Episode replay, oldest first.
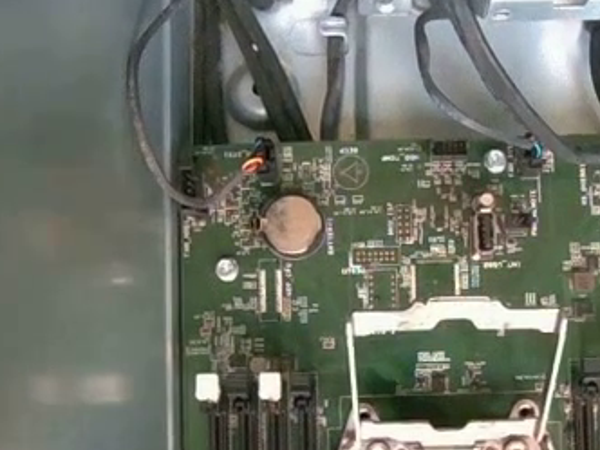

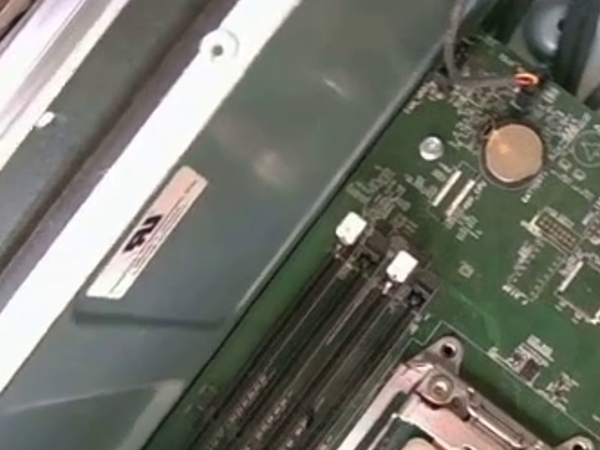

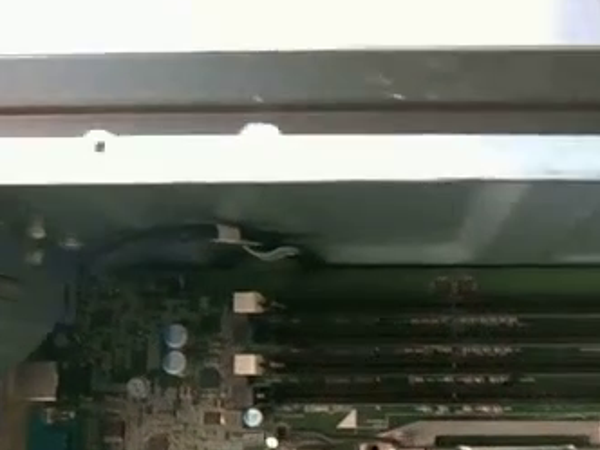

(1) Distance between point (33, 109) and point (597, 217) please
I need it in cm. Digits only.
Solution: 13.2
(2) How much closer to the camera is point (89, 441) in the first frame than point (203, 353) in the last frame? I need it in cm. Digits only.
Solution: 6.8
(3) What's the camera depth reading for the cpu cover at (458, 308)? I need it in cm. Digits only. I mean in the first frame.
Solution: 23.7
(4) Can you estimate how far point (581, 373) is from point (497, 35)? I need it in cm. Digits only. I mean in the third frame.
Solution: 13.6
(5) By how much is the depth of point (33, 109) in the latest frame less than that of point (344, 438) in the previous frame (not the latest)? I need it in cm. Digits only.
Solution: 12.6
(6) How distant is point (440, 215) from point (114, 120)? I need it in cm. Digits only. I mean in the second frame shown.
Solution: 15.8
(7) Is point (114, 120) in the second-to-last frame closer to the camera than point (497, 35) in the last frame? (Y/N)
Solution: Y
